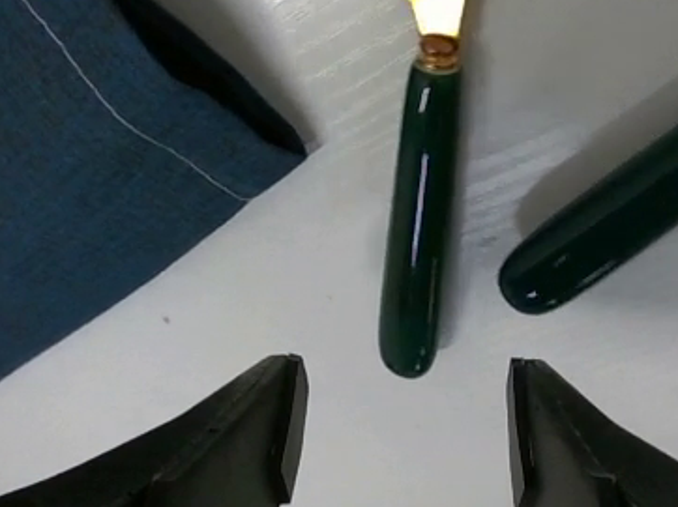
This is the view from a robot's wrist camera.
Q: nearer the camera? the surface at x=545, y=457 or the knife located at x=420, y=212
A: The surface at x=545, y=457.
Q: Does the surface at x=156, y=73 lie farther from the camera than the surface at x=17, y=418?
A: No.
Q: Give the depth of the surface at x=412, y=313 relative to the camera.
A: 163 mm.
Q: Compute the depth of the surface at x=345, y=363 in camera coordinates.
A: 197 mm.
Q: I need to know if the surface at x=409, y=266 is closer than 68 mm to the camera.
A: No.
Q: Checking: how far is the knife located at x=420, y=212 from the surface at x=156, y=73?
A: 56 mm.
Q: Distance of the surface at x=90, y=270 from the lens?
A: 195 mm.
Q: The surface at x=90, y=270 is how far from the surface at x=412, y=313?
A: 86 mm.
